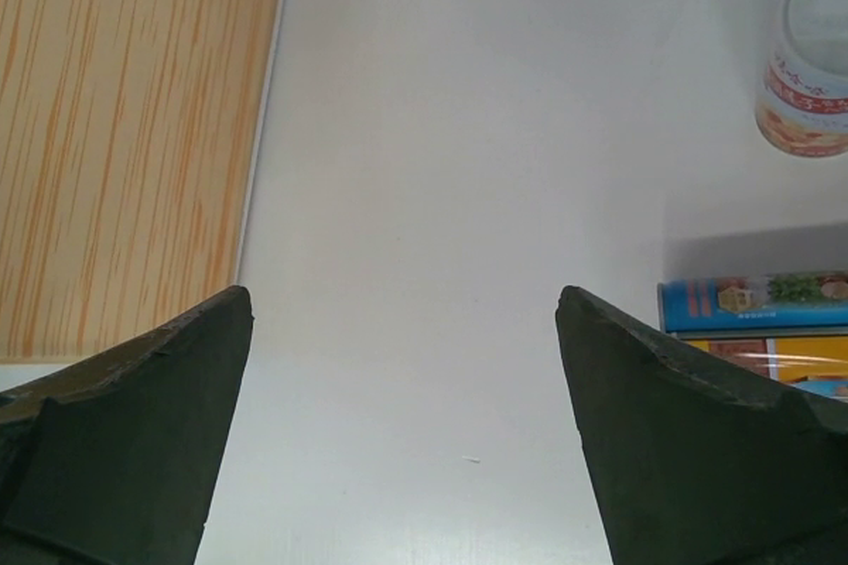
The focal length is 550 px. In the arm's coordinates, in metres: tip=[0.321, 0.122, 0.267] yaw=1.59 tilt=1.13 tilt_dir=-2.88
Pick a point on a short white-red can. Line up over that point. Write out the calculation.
Short white-red can: at (816, 65)
Where the gripper would land: (579, 317)
Gap right in the picture ~ 0.127 m
Gap up in the picture ~ 0.103 m
Picture right, in the arm's axes = (cos(yaw), sin(yaw)) = (cos(1.59), sin(1.59)) = (-0.019, 1.000)
Picture up, in the arm's axes = (-sin(yaw), cos(yaw)) = (-1.000, -0.019)
Move = gap right * picture right + gap up * picture up = 0.127 * (-0.019, 1.000) + 0.103 * (-1.000, -0.019) = (-0.105, 0.125) m
New position = tip + move = (0.321, 0.122) + (-0.105, 0.125) = (0.216, 0.247) m
Length of the move = sqrt((-0.105)**2 + 0.125**2) = 0.163 m
Already lined up (within 0.02 m)? 0.163 >= 0.02, so no
